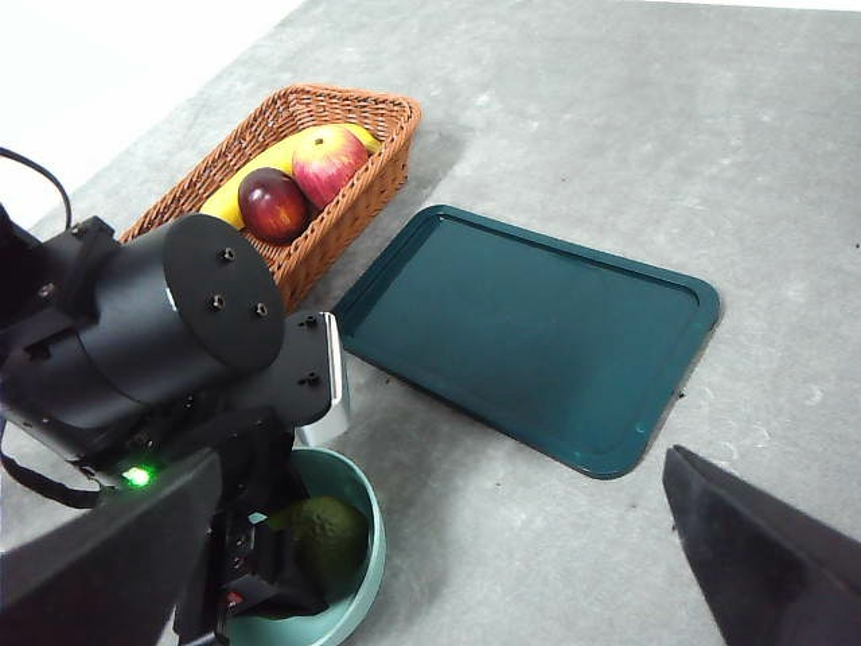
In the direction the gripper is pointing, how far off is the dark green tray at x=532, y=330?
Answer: Approximately 0.304 m
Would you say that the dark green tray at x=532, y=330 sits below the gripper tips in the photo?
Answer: No
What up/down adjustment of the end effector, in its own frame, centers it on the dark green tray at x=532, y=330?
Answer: 0.094 m down
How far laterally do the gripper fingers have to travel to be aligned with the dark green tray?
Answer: 0.066 m right
